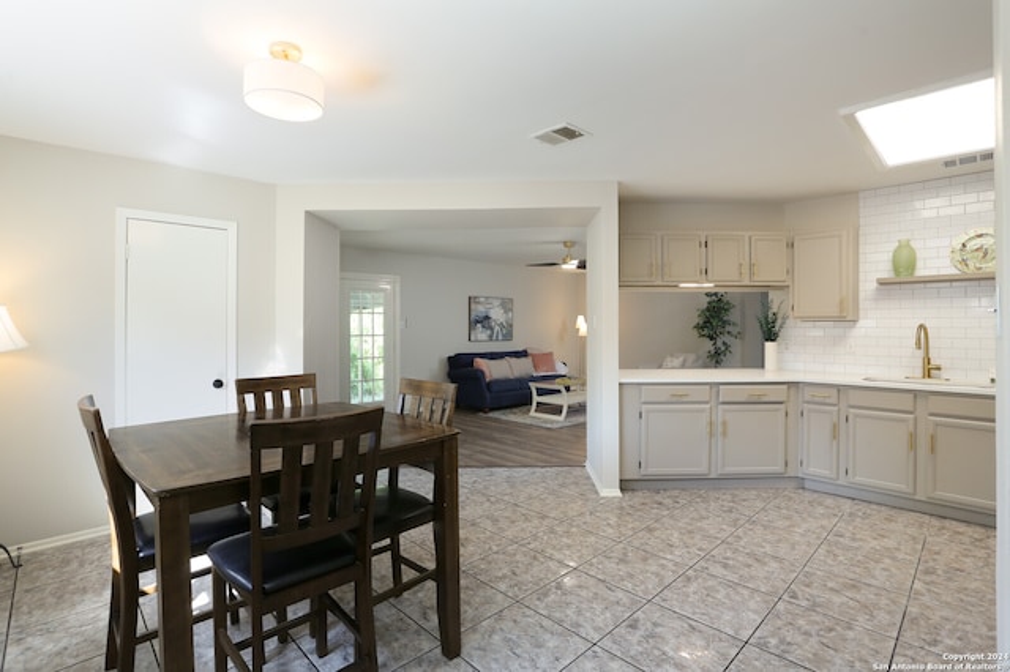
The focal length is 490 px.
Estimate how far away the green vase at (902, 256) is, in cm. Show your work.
Endpoints: (904, 238), (904, 278)
Real span ≈ 29.7 cm
Apparent span = 278 − 238 = 40 px
Depth = focal length × real span / apparent span = 490 × 29.7 / 40 = 363.8 cm
